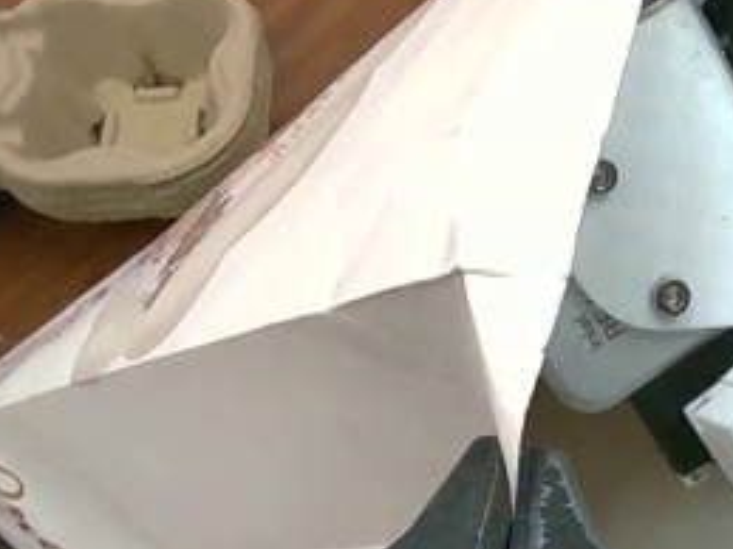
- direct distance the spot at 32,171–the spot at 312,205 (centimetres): 28.6
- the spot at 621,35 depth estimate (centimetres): 13.5
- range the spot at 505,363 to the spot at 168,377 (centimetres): 8.2
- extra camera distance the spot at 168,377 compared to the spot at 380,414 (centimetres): 3.0
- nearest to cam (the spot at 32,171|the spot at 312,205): spot at 312,205
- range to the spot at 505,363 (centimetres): 13.1
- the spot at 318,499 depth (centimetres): 19.0
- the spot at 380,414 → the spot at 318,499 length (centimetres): 3.2
